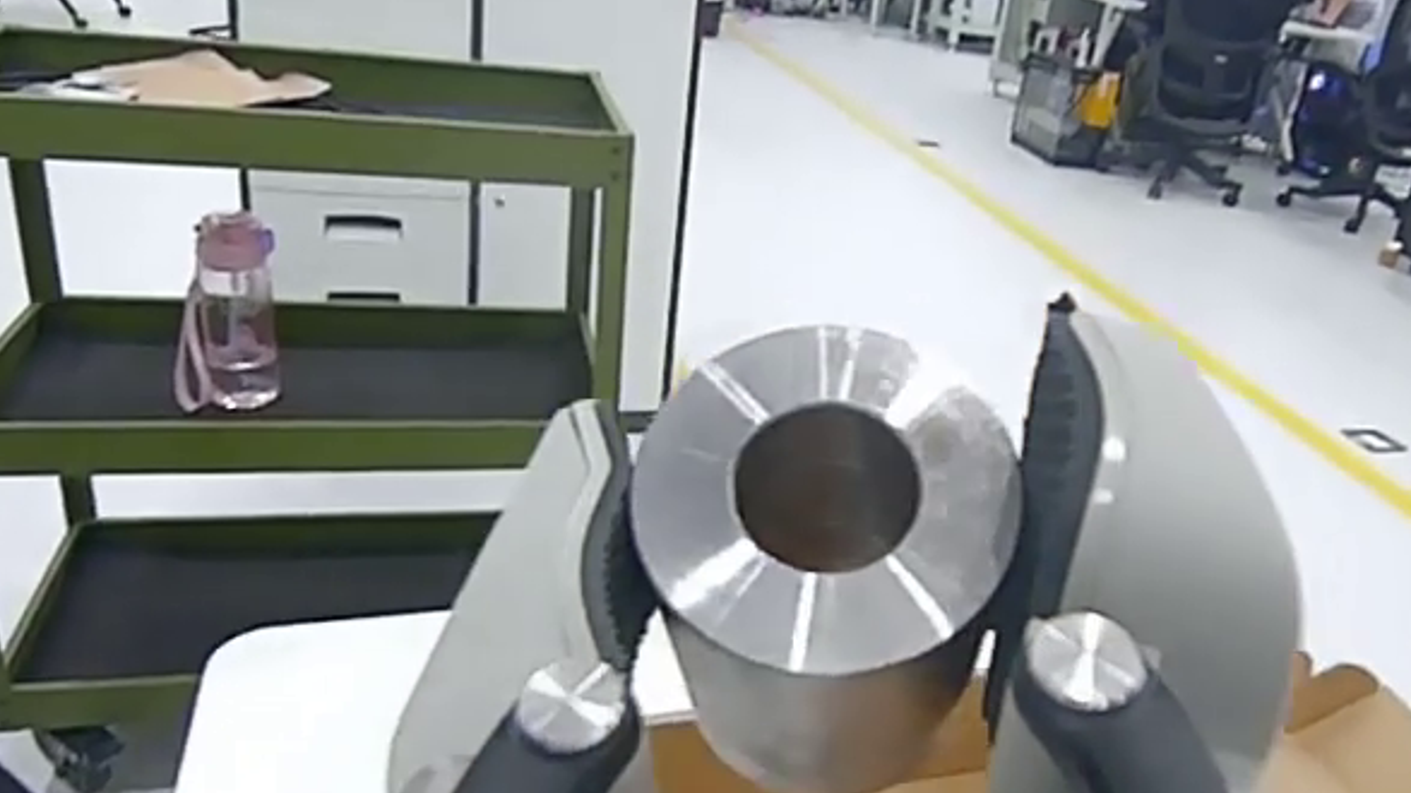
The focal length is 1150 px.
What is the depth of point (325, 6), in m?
1.61
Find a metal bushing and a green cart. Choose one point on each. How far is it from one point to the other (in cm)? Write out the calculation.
Metal bushing: at (828, 505), depth ≈ 12.1 cm
Green cart: at (380, 390), depth ≈ 133.5 cm
Gap across the image ≈ 56.4 cm
Depth gap = 133.5 − 12.1 = 121.4 cm
Distance = √(gap across the image² + depth gap²) = √(56.4² + 121.4²) = 133.9 cm
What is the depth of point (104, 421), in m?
1.11
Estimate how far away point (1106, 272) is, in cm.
338.3
